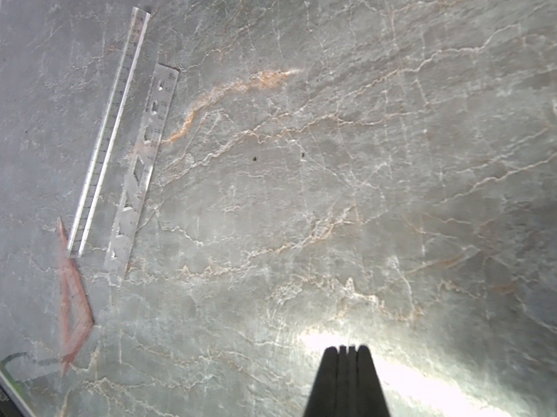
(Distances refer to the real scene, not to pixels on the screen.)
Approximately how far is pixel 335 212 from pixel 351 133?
1.51 inches

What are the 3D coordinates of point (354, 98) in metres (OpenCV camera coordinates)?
(0.039, -0.053, 0.160)

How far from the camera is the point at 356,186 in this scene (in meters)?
0.16

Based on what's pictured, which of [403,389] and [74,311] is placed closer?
[403,389]

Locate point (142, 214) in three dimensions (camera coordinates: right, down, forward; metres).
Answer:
(-0.100, 0.003, 0.277)

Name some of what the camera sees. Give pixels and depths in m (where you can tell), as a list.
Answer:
- clear ruler (108, 129)
- reddish triangle (73, 296): 0.335 m
- stencil ruler (143, 159): 0.279 m

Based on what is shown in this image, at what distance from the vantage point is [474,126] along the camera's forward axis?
12.3 cm

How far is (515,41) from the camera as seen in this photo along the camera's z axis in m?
0.11

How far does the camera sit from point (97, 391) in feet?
0.99

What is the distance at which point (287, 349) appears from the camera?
18.2 centimetres

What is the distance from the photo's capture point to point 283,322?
0.18 m

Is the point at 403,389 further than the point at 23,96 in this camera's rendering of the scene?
No

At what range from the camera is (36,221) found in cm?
40.6

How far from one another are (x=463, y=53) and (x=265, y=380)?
0.18 meters

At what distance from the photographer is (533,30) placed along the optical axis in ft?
0.36

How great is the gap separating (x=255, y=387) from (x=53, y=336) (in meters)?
0.25

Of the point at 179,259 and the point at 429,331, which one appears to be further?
the point at 179,259

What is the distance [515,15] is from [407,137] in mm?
63
